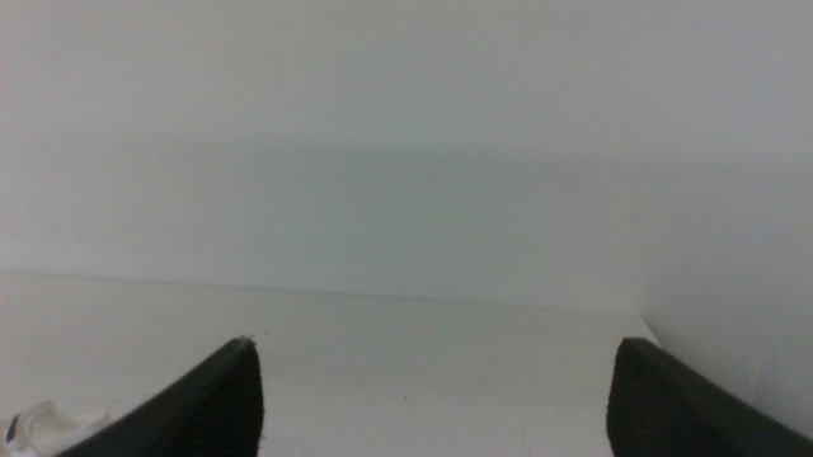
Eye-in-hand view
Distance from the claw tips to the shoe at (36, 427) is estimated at 42.8 cm.
